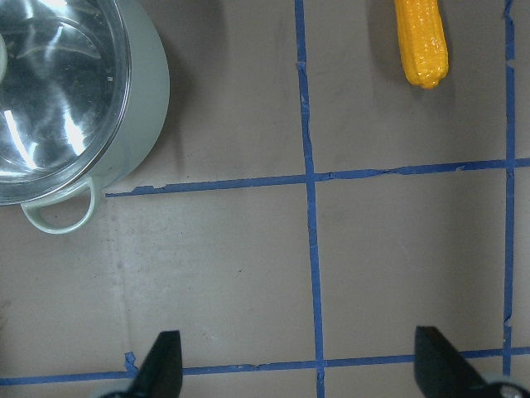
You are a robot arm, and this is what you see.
[INFO] wrist-cam gripper alignment to the corn (mm): right by 147, up by 199
[INFO] camera range to the corn (mm): 399
